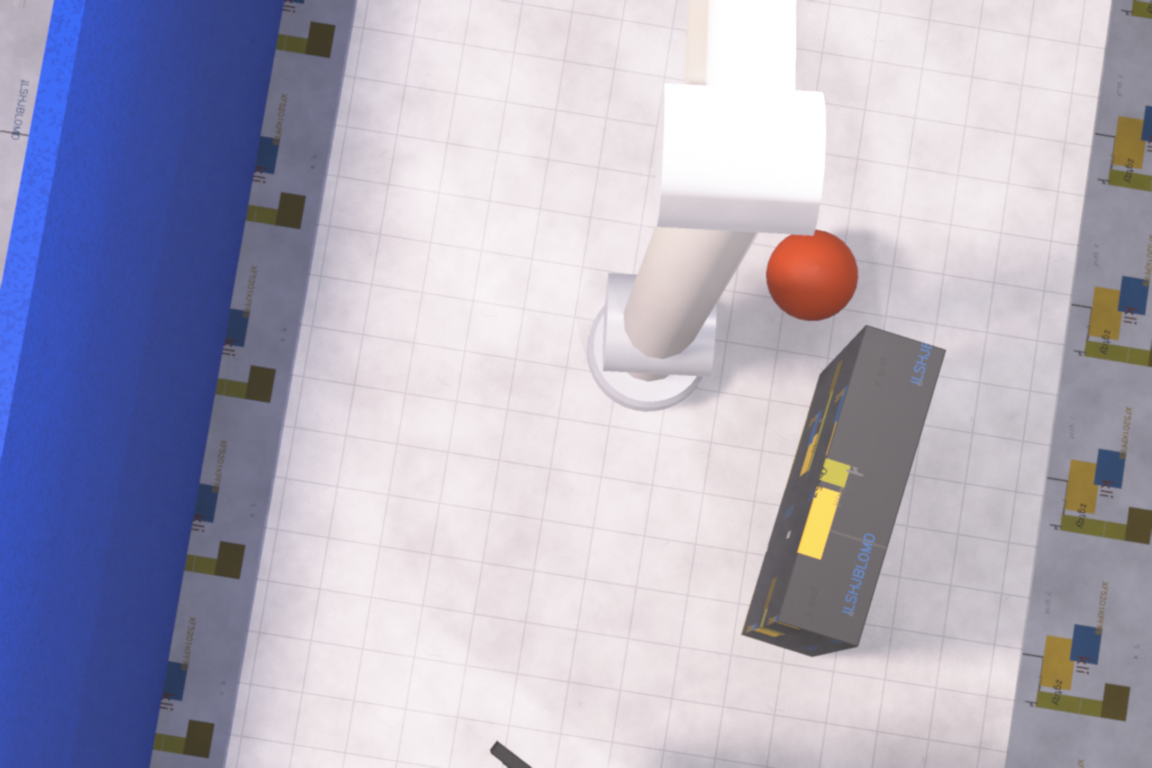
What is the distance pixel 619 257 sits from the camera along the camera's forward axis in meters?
2.127

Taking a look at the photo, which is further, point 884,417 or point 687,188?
point 884,417

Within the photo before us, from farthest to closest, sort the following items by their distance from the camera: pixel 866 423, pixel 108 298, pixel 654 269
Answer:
pixel 108 298, pixel 866 423, pixel 654 269

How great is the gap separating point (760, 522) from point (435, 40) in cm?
43.1

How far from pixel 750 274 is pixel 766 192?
0.809 meters

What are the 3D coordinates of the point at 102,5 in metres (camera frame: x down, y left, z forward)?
(-0.252, 0.315, 1.926)

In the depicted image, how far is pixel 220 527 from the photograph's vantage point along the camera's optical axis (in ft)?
9.693

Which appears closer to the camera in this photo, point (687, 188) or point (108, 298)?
point (687, 188)

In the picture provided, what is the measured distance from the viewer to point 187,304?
2.629 metres

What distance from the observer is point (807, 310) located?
207.7cm

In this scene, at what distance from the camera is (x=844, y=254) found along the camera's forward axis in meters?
2.075

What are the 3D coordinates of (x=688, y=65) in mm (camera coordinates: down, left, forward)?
(-152, -53, 1373)

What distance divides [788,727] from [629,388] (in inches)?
10.67

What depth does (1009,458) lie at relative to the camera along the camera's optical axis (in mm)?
2119

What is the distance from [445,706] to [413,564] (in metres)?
0.105

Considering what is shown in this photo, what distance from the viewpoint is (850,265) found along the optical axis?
2.077 metres

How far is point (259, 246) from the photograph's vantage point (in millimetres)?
2990
